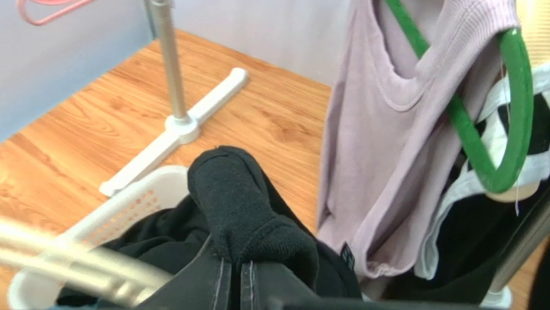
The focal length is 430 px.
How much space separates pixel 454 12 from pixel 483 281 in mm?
203

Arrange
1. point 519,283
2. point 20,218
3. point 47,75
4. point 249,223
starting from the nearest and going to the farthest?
point 249,223
point 519,283
point 20,218
point 47,75

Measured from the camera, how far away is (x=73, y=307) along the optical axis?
1.448ft

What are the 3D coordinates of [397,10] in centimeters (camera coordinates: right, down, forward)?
(9.8, -11.7, 36.5)

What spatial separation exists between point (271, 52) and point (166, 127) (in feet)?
0.938

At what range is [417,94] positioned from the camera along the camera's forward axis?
29.3cm

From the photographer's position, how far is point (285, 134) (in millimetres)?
767

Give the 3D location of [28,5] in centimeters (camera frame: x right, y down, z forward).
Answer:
(-45.8, -27.7, 76.8)

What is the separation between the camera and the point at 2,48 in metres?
0.753

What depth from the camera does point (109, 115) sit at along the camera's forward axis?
808 mm

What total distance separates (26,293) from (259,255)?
45.4 centimetres

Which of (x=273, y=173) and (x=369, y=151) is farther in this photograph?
(x=273, y=173)

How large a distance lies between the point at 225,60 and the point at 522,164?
77.7 centimetres

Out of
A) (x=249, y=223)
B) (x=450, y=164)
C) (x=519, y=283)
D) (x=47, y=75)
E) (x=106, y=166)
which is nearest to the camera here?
(x=249, y=223)

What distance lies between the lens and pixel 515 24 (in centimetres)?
20.9

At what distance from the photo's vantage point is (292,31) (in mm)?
834

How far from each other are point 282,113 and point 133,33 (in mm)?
450

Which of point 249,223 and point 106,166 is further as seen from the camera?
point 106,166

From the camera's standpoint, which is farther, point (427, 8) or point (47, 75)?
point (47, 75)

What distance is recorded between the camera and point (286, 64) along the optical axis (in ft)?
2.932

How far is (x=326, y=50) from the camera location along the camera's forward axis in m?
0.814

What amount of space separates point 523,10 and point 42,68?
85.5 cm

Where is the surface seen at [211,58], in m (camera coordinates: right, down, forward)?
(-0.140, -0.209, 0.936)
